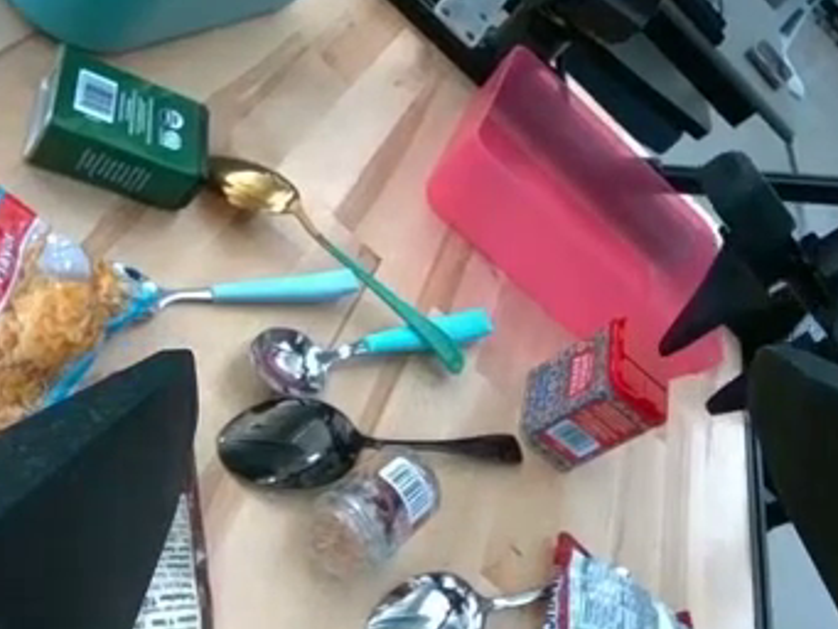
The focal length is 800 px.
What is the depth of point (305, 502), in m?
0.376
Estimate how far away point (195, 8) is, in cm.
45.8
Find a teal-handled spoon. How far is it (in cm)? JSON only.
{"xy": [347, 345], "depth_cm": 43.9}
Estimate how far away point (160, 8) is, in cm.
42.8
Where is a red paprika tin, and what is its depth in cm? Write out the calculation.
Location: (598, 394)
Edges: (521, 438), (642, 371)
Size in the image = √((642 - 521)² + (438 - 371)²) = 138 px
Physical size ≈ 8.9 cm
Distance from the camera = focal length × physical size / size in the image = 800 × 8.9 / 138 = 51.6 cm
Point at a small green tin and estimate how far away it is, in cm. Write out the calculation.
Location: (114, 133)
Edges: (38, 101), (208, 159)
Size in the image = √((208 - 38)² + (159 - 101)²) = 180 px
Physical size ≈ 8.4 cm
Distance from the camera = focal length × physical size / size in the image = 800 × 8.4 / 180 = 37.3 cm
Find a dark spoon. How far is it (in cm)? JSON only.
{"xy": [313, 443], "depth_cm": 38.0}
